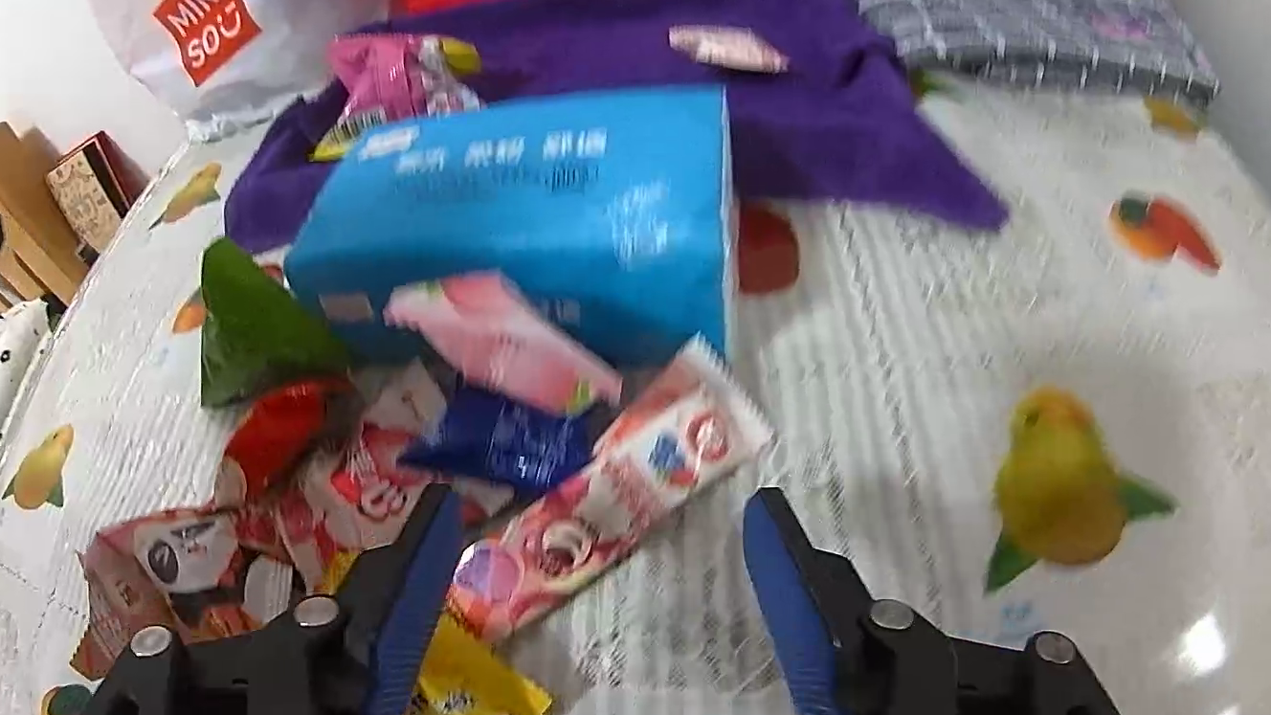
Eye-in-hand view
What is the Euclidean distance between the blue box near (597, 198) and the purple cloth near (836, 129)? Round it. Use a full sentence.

In the real scene, the blue box near (597, 198) and the purple cloth near (836, 129) are separated by 0.11 meters, point to point.

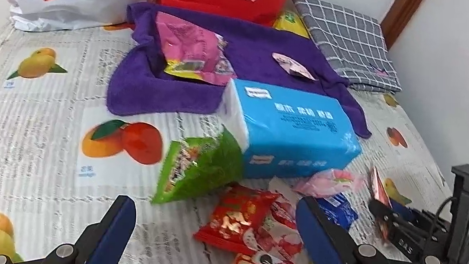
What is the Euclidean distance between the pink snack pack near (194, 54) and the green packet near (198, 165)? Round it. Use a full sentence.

In the real scene, the pink snack pack near (194, 54) and the green packet near (198, 165) are separated by 0.15 meters, point to point.

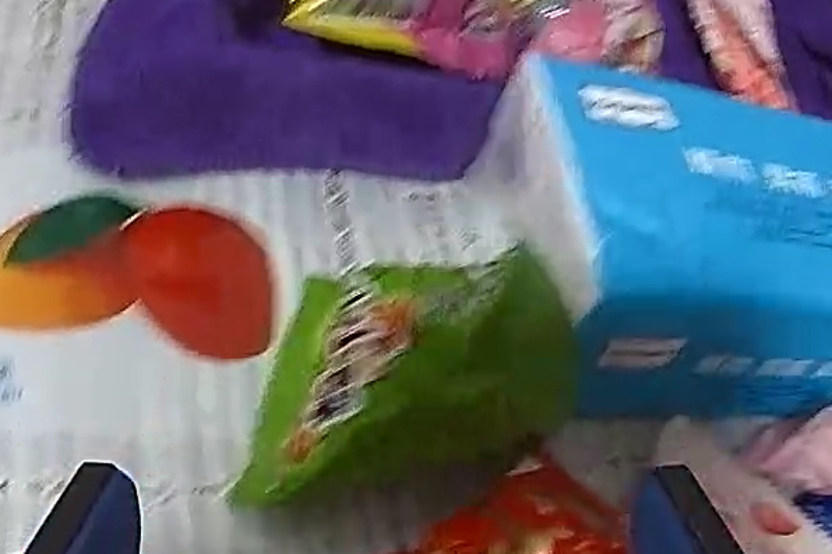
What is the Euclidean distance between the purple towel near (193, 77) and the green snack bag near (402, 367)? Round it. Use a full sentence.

In the real scene, the purple towel near (193, 77) and the green snack bag near (402, 367) are separated by 0.11 meters, point to point.

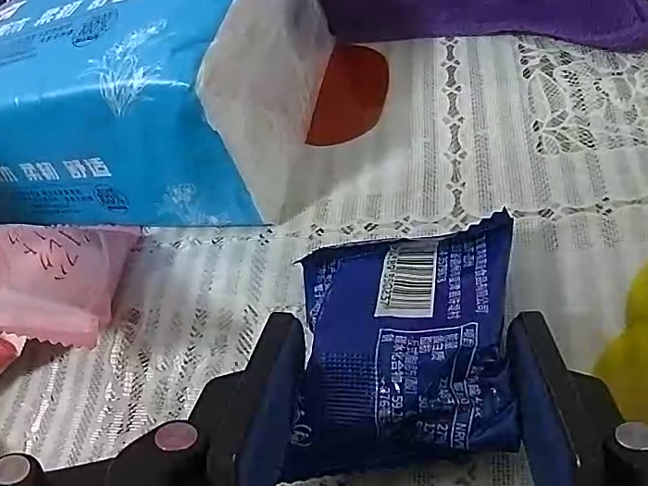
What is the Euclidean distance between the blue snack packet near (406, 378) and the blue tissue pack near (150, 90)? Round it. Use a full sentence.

In the real scene, the blue snack packet near (406, 378) and the blue tissue pack near (150, 90) are separated by 0.09 meters, point to point.

